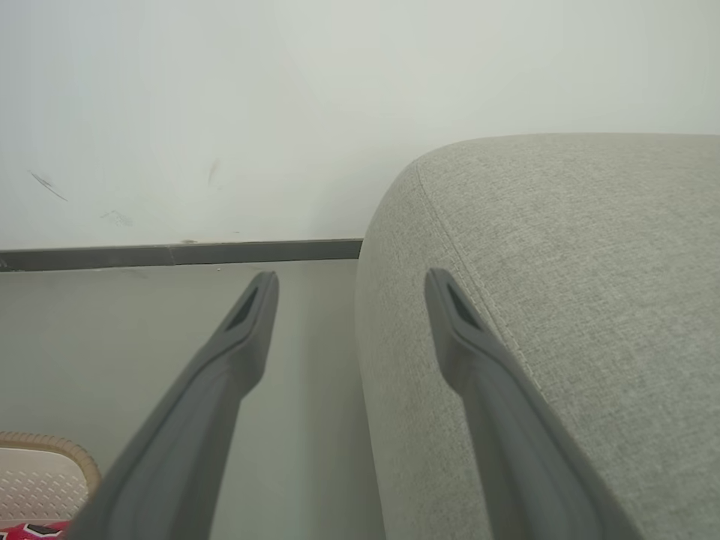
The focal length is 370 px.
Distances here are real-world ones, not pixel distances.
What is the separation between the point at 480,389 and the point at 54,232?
2.571 ft

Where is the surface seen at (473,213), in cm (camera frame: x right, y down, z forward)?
(7.1, -3.5, 24.1)

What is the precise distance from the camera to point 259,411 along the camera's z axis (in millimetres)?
488

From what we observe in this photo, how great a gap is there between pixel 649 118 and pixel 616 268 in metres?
0.61

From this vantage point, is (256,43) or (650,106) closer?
(256,43)

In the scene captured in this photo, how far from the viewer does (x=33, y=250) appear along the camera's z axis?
2.043ft

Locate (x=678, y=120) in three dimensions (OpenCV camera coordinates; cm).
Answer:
(51.2, -24.1, 62.9)

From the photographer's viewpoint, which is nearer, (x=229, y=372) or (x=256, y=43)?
(x=229, y=372)

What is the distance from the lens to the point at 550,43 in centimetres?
53.7

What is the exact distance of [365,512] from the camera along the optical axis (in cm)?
40.8

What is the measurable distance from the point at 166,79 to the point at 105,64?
78mm

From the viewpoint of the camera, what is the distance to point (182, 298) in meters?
0.63

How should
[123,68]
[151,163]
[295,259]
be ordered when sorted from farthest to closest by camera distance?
[295,259], [151,163], [123,68]

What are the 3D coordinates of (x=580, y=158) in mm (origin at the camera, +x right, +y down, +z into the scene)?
(150, -76, 267)

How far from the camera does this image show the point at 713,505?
11.3 cm

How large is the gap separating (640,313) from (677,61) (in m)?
0.62

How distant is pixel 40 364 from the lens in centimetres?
50.3

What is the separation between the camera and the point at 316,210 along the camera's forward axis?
2.156 feet

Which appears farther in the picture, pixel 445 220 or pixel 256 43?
pixel 256 43

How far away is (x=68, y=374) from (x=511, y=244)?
608mm

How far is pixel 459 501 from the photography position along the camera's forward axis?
0.17m

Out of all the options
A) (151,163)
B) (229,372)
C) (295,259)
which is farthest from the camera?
(295,259)

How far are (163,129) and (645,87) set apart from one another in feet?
2.37
